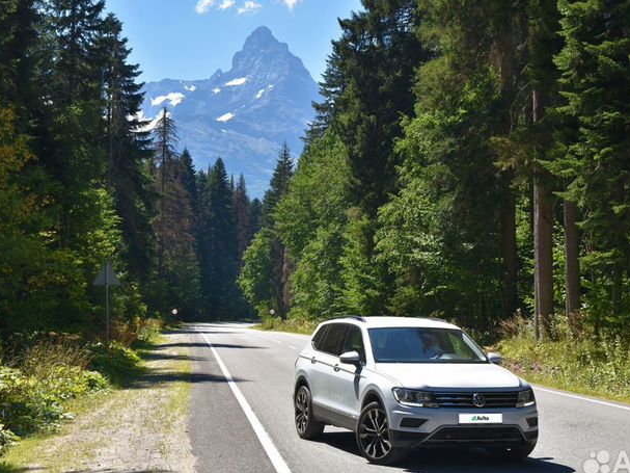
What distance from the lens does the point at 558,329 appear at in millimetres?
22931

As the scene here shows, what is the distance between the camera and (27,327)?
21893mm

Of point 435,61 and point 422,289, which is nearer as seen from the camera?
point 435,61

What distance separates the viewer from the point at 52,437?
11875 mm

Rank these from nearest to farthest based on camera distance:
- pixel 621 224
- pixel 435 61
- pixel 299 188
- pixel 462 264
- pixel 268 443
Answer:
pixel 268 443 < pixel 621 224 < pixel 435 61 < pixel 462 264 < pixel 299 188

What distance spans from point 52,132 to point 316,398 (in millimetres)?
20580

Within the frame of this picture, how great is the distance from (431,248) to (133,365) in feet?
44.4

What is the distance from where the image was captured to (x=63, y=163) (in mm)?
28190

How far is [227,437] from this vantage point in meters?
11.2

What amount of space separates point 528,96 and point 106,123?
27.0m

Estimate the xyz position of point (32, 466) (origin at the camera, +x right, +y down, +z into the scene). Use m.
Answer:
(-3.34, 2.71, 9.54)

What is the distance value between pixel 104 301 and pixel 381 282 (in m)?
16.0

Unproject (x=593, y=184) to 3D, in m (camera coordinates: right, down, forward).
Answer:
(6.20, -1.16, 17.94)

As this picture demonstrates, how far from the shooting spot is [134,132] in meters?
53.1

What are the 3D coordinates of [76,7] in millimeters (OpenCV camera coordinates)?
(-12018, -11496, 40724)

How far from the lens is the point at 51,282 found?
70.7ft

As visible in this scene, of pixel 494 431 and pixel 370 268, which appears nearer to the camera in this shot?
pixel 494 431

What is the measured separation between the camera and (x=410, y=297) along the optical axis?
3590cm

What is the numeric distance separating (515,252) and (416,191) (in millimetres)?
5223

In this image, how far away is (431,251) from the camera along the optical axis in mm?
33033

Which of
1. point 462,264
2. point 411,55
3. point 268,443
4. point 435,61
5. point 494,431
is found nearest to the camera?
point 494,431

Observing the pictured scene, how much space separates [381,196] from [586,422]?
31564 mm
